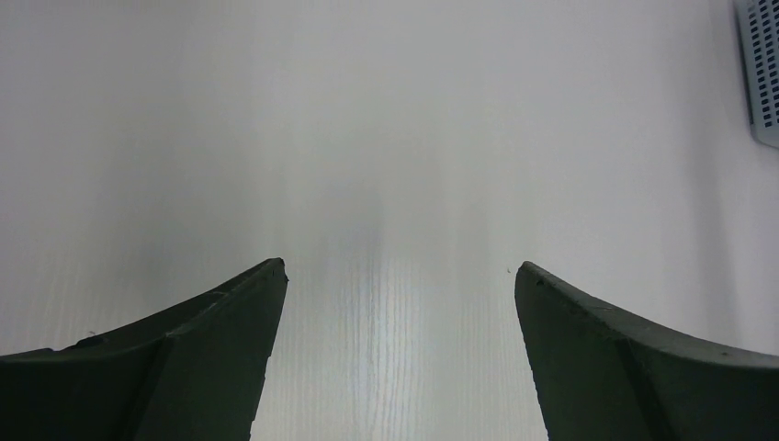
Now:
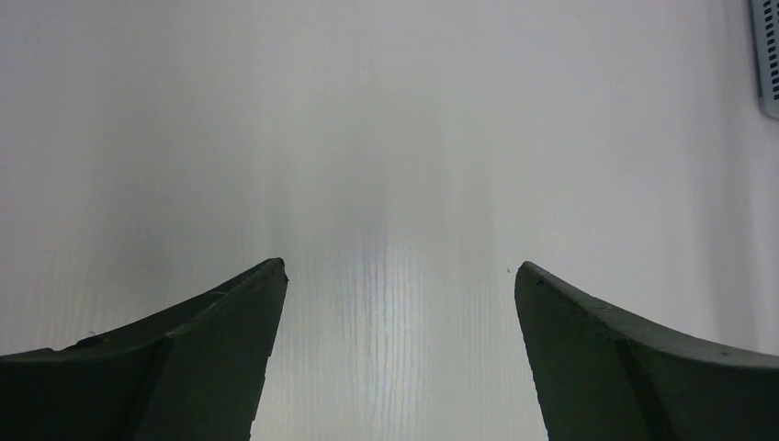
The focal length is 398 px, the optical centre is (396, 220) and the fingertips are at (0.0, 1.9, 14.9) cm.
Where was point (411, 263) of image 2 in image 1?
[412, 274]
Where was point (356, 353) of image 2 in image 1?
[359, 361]
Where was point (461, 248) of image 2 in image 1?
[460, 256]
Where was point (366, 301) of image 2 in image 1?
[369, 311]
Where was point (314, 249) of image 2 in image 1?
[316, 257]
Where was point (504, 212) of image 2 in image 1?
[502, 219]
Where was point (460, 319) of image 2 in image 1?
[460, 327]
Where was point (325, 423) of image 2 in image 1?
[327, 430]
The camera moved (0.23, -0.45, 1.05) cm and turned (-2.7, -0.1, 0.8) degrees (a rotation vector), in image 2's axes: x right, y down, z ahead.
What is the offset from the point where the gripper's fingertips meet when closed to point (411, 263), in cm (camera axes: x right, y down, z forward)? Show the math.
Same point in image 1: (412, 274)
Lens distortion: small
Without the rotation = (412, 274) rotated by (2.7, 0.1, -0.8) degrees = (413, 255)
Disparity in y = 255 - 263 = -8 px, too small to triangulate
Depth ≈ 27.9 cm
Right of the camera = (x - centre x) × depth / focal length = (411 - 396) × 27.9 / 398 = 1.1 cm
Down from the camera = (y - centre y) × depth / focal length = (263 - 220) × 27.9 / 398 = 3.0 cm
From the fingertips = (right, down, depth) - fingertips = (1.1, 3.0, 27.9) - (0.0, 1.9, 14.9) = (1.1, 1.1, 13.0) cm
Between the fingers? no
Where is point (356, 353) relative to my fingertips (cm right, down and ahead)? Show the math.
Same point in image 1: (359, 361)
Lens distortion: small
Without the rotation = (359, 361) rotated by (2.7, 0.1, -0.8) degrees = (362, 341)
Disparity in y = 341 - 353 = -12 px
Pixels from centre = 341 - 220 = 121 px
Depth = (focal length × move down - pixels from centre × move ahead) / disparity = (398 × (-0.45) - 121 × 1.05) / (-12) = (-179.1 - 127.05) / (-12) = -306.15 / (-12) = 25.5 cm
Right of the camera = (x - centre x) × depth / focal length = (356 - 396) × 25.5 / 398 = -2.6 cm
Down from the camera = (y - centre y) × depth / focal length = (353 - 220) × 25.5 / 398 = 8.5 cm
From the fingertips = (right, down, depth) - fingertips = (-2.6, 8.5, 25.5) - (0.0, 1.9, 14.9) = (-2.6, 6.6, 10.6) cm
Between the fingers? no
